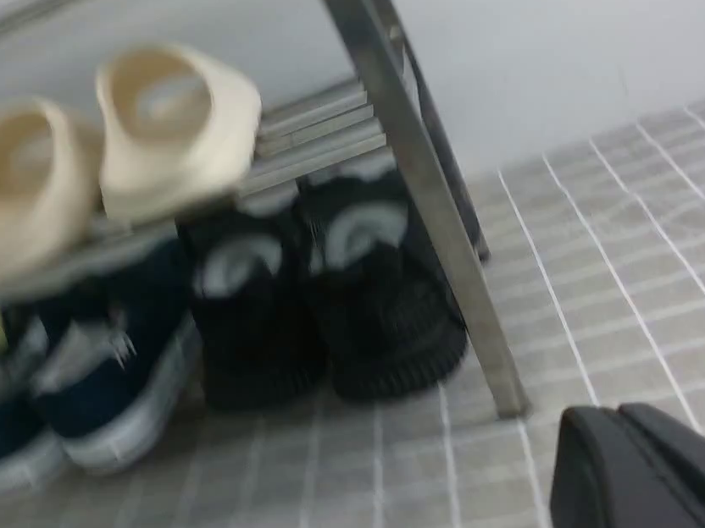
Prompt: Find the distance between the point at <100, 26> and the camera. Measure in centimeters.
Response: 73.2 centimeters

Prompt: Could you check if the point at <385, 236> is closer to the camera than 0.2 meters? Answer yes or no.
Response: no

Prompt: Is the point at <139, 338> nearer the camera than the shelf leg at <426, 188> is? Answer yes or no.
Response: no

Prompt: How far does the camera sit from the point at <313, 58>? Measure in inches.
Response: 29.3 inches

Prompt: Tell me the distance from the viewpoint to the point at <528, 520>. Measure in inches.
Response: 17.4 inches

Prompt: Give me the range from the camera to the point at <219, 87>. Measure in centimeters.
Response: 47.8 centimeters

